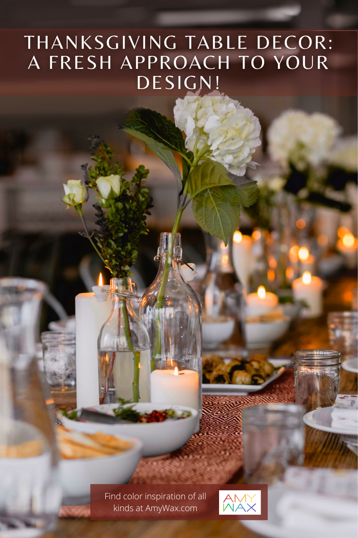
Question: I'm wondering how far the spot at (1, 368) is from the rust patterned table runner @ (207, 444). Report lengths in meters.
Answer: I get 0.40 m.

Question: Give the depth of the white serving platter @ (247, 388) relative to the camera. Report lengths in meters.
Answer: It's about 1.58 m away.

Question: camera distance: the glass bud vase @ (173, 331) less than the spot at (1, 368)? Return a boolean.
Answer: false

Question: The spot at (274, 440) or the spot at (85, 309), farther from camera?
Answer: It would be the spot at (85, 309).

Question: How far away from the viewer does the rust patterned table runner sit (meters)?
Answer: About 1.31 m.

